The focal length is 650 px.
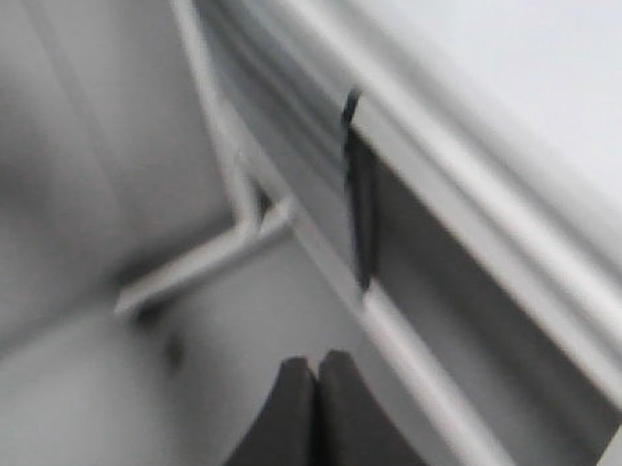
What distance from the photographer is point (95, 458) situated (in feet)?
3.953

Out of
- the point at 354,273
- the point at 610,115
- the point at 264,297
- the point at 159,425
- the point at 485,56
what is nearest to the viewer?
the point at 610,115

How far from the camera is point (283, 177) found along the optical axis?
84.4cm

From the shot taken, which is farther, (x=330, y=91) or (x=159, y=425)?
(x=159, y=425)

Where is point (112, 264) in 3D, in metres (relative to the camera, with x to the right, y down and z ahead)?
(-0.391, 0.062, 1.298)

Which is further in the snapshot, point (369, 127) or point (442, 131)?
point (369, 127)

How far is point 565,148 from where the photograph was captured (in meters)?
0.318

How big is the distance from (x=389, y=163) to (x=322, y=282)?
853 mm

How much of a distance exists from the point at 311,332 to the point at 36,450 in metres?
0.552

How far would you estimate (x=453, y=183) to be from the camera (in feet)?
1.446

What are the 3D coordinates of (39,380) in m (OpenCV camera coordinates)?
(-0.540, 0.293, 1.319)

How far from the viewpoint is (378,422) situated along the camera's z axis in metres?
0.089

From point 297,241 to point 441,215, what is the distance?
38.02 inches

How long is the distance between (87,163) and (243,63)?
465 millimetres

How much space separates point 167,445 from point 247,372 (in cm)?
19.3

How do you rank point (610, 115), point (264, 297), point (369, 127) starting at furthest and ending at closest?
point (264, 297) → point (369, 127) → point (610, 115)

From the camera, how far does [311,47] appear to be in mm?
566

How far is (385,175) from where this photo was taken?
57.9 cm

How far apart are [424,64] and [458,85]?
32mm

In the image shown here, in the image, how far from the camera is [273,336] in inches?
51.39

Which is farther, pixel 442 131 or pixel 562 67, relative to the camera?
pixel 442 131

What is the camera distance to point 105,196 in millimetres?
1163

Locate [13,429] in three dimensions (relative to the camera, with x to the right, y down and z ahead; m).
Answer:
(-0.564, 0.373, 1.263)
